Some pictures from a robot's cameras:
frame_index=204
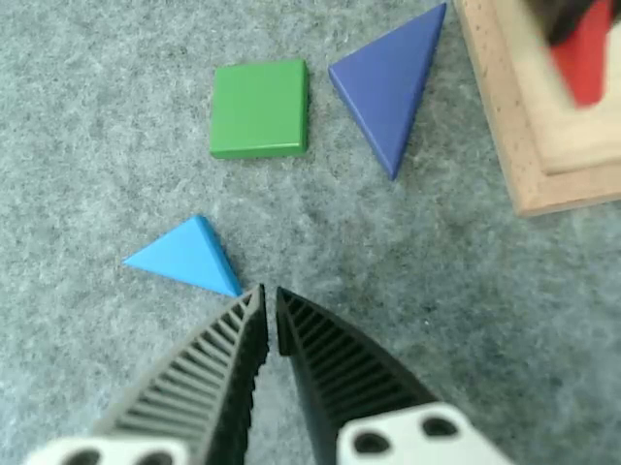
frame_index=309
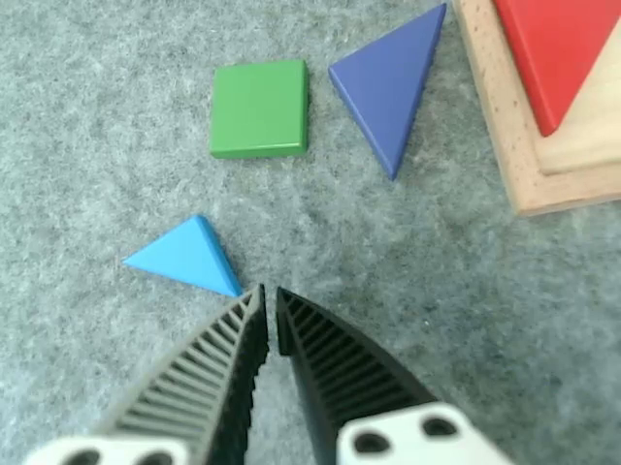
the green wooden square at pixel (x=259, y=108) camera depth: 16.3 cm.
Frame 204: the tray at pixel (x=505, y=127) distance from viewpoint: 14.8 cm.
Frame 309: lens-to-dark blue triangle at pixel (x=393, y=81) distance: 15.9 cm.
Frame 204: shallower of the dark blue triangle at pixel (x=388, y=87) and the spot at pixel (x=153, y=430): The spot at pixel (x=153, y=430).
